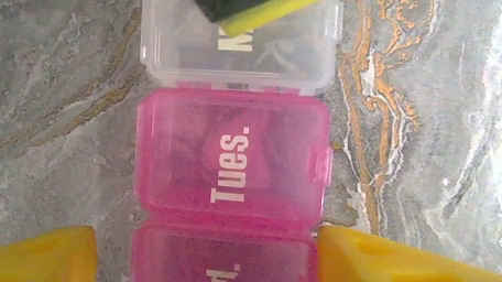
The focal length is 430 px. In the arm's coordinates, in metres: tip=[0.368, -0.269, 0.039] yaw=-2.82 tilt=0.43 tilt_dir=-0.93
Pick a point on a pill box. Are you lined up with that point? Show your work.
Pill box: at (227, 166)
Going straight down, the gripper lands at: (205, 251)
Offset right in the image ≈ 0.005 m
Offset up in the image ≈ 0.019 m
Image right, in the arm's axes = (cos(yaw), sin(yaw)) = (cos(-2.82), sin(-2.82)) = (-0.949, -0.316)
Image up, in the arm's axes = (-sin(yaw), cos(yaw)) = (0.316, -0.949)
Move = offset right × image right + offset up × image up = 0.005 × (-0.949, -0.316) + 0.019 × (0.316, -0.949) = (0.001, -0.020) m
Goal = tip + move = (0.368, -0.269) + (0.001, -0.020) = (0.369, -0.289) m
Distance to move = √(0.001² + (-0.020)²) = 0.02002 m
Lined up (within 0.02 m)? 0.02002 ≥ 0.02, so no
